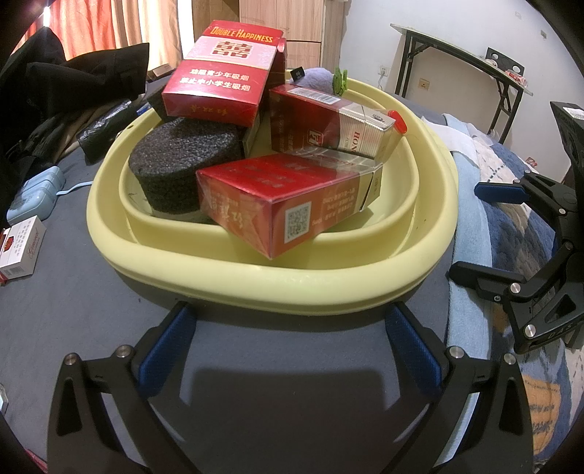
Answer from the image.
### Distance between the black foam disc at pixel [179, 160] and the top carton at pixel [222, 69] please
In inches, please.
About 2.0 inches

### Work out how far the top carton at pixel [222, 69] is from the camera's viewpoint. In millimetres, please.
About 82 millimetres

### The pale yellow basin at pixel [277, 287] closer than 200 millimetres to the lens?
Yes

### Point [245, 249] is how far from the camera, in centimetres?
About 8.9 centimetres

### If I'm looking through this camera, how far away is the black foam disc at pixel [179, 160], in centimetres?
About 8.5 centimetres

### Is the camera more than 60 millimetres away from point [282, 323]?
Yes

